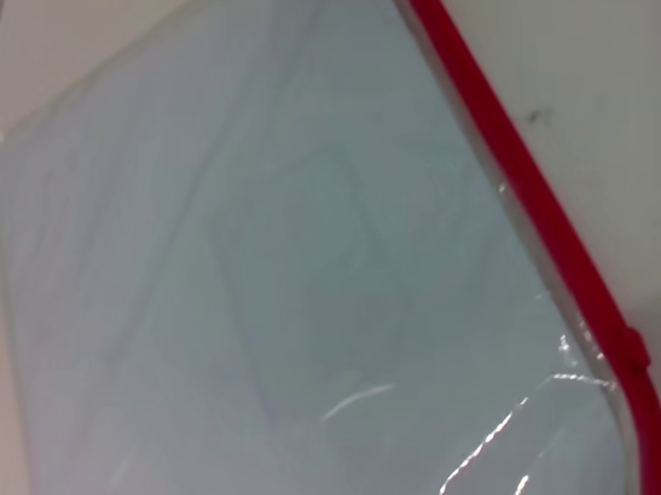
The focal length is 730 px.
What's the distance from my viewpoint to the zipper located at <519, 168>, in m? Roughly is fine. About 0.25 m.
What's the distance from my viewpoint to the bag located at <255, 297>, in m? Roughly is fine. About 0.28 m.
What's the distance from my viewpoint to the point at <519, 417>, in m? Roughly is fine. About 0.22 m.
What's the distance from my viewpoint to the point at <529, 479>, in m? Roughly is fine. About 0.21 m.
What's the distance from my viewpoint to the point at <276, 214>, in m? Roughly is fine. About 0.28 m.
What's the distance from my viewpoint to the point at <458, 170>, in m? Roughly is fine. About 0.25 m.
